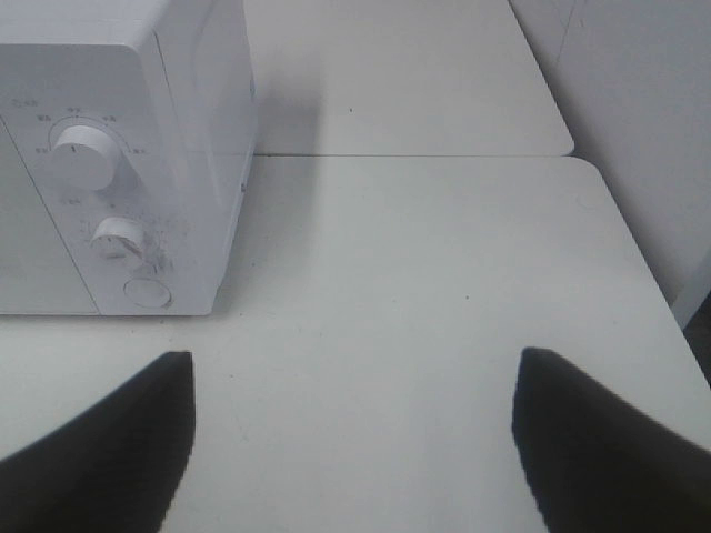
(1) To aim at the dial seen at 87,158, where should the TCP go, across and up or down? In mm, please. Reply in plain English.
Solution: The alignment correction needed for the dial seen at 87,158 in the tool frame is 154 mm left and 2 mm up.
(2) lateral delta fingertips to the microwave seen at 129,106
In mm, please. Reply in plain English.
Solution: The lateral shift required before the jaws line up with the microwave is 127 mm left.
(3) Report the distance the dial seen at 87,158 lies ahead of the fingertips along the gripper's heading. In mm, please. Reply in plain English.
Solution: Looking down the gripper's axis, the fingertips are behind the dial seen at 87,158 by 230 mm.
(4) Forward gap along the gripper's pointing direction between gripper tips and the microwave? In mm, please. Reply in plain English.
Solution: The remaining forward travel before the fingers are even with the microwave is 234 mm.
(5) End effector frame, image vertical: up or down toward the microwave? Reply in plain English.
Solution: In the gripper's camera frame, the direction toward the microwave is up.
